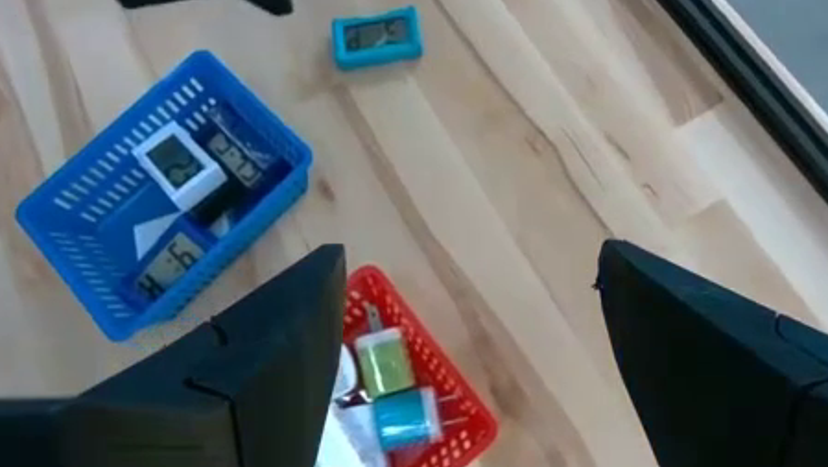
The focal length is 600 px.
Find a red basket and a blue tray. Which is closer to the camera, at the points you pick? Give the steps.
Red basket: at (428, 464), depth ~ 31.7 cm
Blue tray: at (85, 194), depth ~ 38.8 cm
Depths: 31.7 < 38.8
Answer: red basket
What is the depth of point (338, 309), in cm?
9.6
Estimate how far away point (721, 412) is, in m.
0.071
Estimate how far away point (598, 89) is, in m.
0.423
